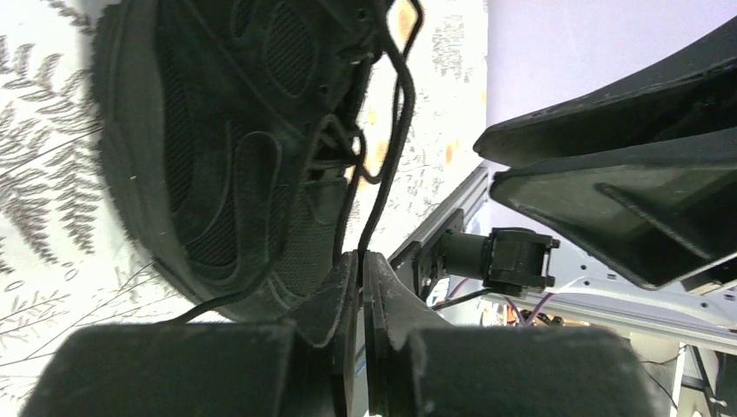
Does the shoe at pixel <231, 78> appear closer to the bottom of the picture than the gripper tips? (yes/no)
No

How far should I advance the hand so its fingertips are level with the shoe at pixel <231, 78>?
5 cm

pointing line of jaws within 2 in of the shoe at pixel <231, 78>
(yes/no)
No

